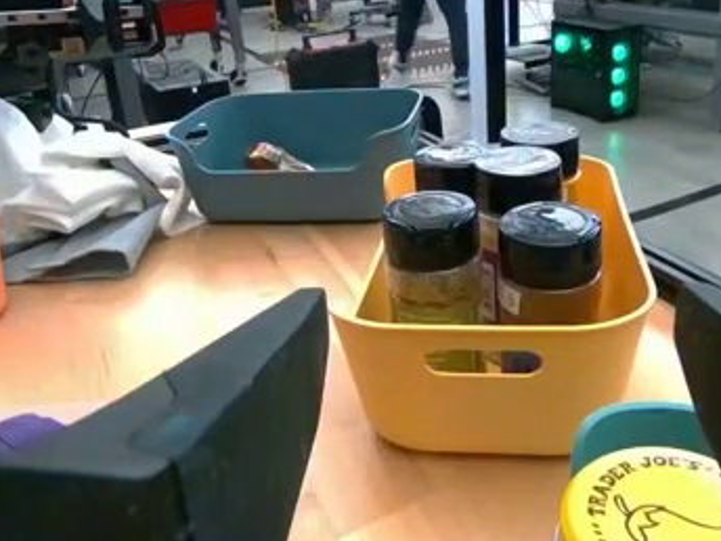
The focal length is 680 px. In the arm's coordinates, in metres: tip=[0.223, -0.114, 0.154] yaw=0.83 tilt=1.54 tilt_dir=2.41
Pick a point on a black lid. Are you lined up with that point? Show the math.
Black lid: at (548, 229)
Going straight down, the gripper lands: below the image
Gap right in the image ≈ 0.036 m
Gap up in the image ≈ 0.168 m
Image right, in the arm's axes = (cos(yaw), sin(yaw)) = (cos(0.83), sin(0.83)) = (0.675, 0.738)
Image up, in the arm's axes = (-sin(yaw), cos(yaw)) = (-0.738, 0.675)
Move = gap right × image right + gap up × image up = 0.036 × (0.675, 0.738) + 0.168 × (-0.738, 0.675) = (-0.100, 0.140) m
Goal = tip + move = (0.223, -0.114) + (-0.100, 0.140) = (0.123, 0.026) m
Distance to move = √((-0.100)² + 0.140²) = 0.172 m
Lined up (within 0.02 m)? 0.172 ≥ 0.02, so no
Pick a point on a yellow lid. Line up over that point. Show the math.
Yellow lid: at (654, 529)
Going straight down, the gripper lands: below the image
Gap right in the image ≈ 0.032 m
Gap up in the image ≈ 0.008 m
Image right, in the arm's axes = (cos(yaw), sin(yaw)) = (cos(0.83), sin(0.83)) = (0.675, 0.738)
Image up, in the arm's axes = (-sin(yaw), cos(yaw)) = (-0.738, 0.675)
Move = gap right × image right + gap up × image up = 0.032 × (0.675, 0.738) + 0.008 × (-0.738, 0.675) = (0.016, 0.029) m
Goal = tip + move = (0.223, -0.114) + (0.016, 0.029) = (0.239, -0.085) m
Distance to move = √(0.016² + 0.029²) = 0.033 m
Lined up to begin with (within 0.02 m)? 0.033 ≥ 0.02, so no
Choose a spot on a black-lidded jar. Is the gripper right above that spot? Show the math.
Black-lidded jar: at (445, 162)
Going straight down, the gripper lands: below the image
Gap right in the image ≈ -0.006 m
Gap up in the image ≈ 0.244 m
Image right, in the arm's axes = (cos(yaw), sin(yaw)) = (cos(0.83), sin(0.83)) = (0.675, 0.738)
Image up, in the arm's axes = (-sin(yaw), cos(yaw)) = (-0.738, 0.675)
Move = gap right × image right + gap up × image up = -0.006 × (0.675, 0.738) + 0.244 × (-0.738, 0.675) = (-0.184, 0.160) m
Goal = tip + move = (0.223, -0.114) + (-0.184, 0.160) = (0.039, 0.046) m
Distance to move = √((-0.184)² + 0.160²) = 0.244 m
Lined up (within 0.02 m)? 0.244 ≥ 0.02, so no
